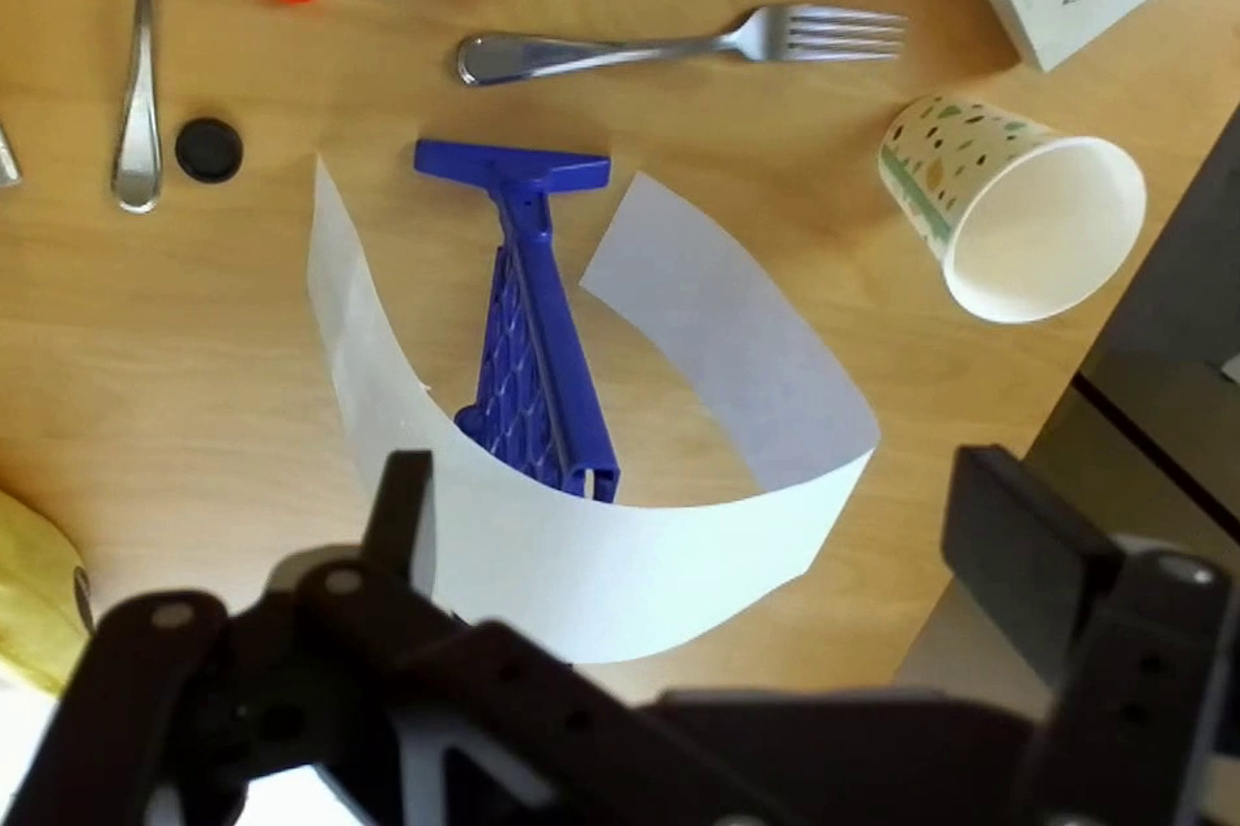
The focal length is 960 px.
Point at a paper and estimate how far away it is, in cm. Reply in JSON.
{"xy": [612, 579], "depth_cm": 30.2}
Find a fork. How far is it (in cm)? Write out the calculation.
Position in the image: (787, 33)
Opposite edges: (458, 57), (902, 27)
Size in pixels = sqrt((902 - 458)^2 + (57 - 27)^2) = 445 px
Actual size ≈ 21.6 cm
Depth = focal length * actual size / size in pixels = 960 * 21.6 / 445 = 46.6 cm
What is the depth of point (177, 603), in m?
0.11
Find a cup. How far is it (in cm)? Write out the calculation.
Position in the image: (989, 167)
Opposite edges: (972, 313), (1031, 120)
Size in pixels = sqrt((1031 - 972)^2 + (313 - 120)^2) = 202 px
Actual size ≈ 8.6 cm
Depth = focal length * actual size / size in pixels = 960 * 8.6 / 202 = 40.9 cm
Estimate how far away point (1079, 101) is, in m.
0.50
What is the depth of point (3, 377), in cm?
53.0
